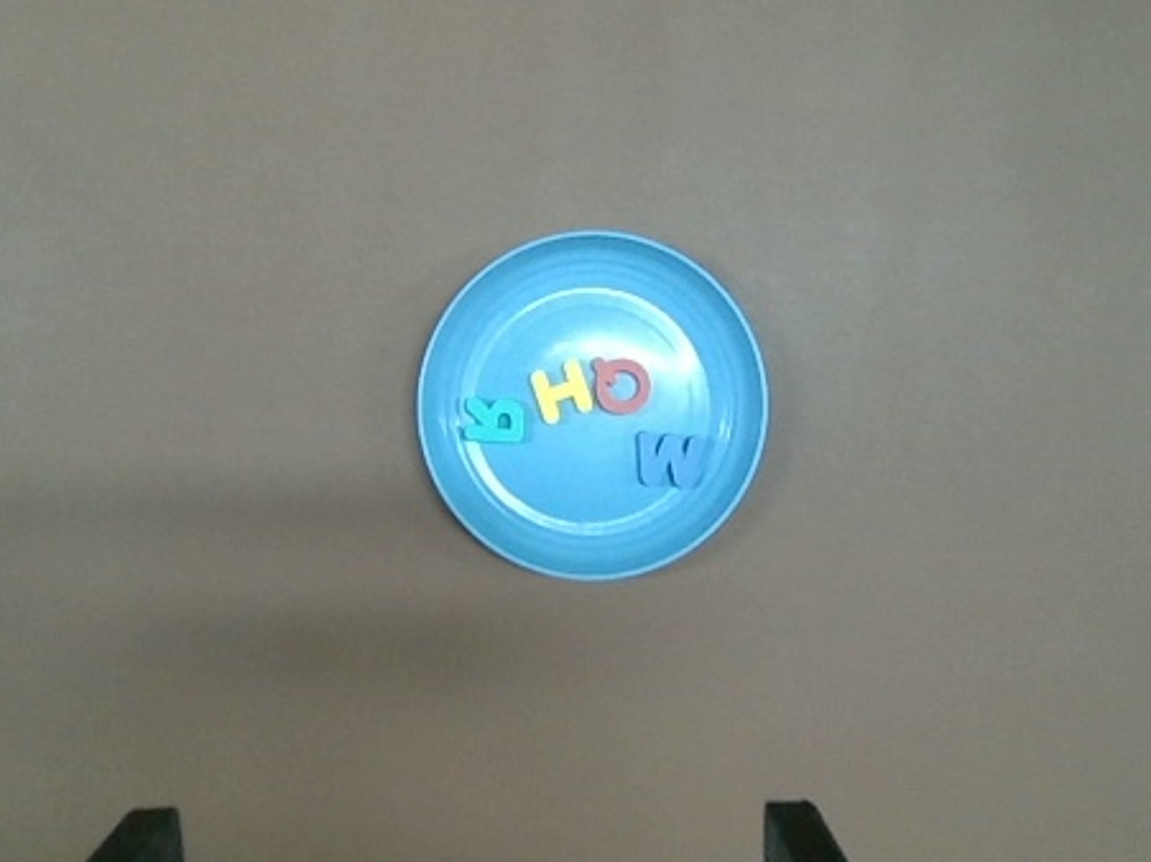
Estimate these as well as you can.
<question>Determine the physical width of the blue plate. Roughly is fine. Say it as you would aloud.</question>
<answer>Twenty centimetres.</answer>
